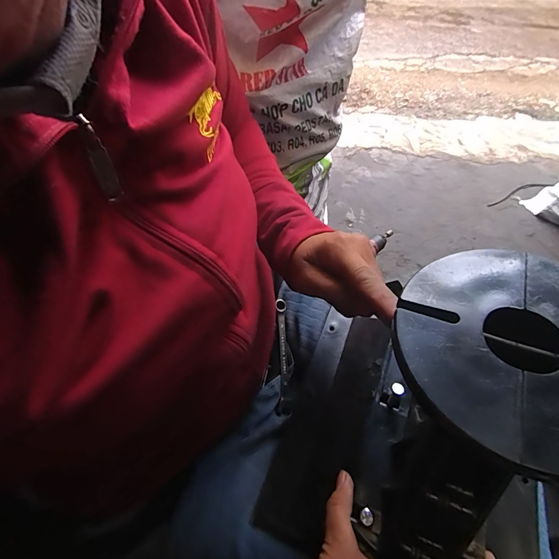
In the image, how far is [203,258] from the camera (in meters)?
0.21

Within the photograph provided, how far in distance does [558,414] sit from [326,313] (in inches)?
11.30

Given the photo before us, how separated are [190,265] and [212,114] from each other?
0.395 feet

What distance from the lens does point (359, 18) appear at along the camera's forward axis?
0.53 m

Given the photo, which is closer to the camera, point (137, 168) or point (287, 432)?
point (137, 168)

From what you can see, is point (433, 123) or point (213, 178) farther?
point (433, 123)

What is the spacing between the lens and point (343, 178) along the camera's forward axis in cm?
127.6

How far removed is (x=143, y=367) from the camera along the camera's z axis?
0.645 ft

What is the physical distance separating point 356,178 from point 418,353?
1.24 metres

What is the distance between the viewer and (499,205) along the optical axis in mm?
1270

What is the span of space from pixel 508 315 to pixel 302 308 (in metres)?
0.27

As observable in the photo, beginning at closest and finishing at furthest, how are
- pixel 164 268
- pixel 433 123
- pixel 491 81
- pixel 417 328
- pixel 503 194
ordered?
1. pixel 417 328
2. pixel 164 268
3. pixel 503 194
4. pixel 433 123
5. pixel 491 81

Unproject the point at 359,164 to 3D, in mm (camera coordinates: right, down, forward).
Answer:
(326, -466, 1363)

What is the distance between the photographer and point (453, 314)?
6.95 inches

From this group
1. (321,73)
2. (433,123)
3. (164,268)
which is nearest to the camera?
(164,268)

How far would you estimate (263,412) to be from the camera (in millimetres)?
373

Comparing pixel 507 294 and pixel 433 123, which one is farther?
pixel 433 123

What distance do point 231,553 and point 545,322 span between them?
0.31 metres

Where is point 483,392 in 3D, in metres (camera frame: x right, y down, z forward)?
(0.093, 0.052, 0.153)

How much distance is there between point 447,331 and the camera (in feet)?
0.56

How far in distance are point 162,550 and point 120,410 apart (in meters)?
0.20

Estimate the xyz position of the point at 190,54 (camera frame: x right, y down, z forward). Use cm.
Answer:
(-5.1, -12.8, 19.0)

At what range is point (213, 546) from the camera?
298 mm
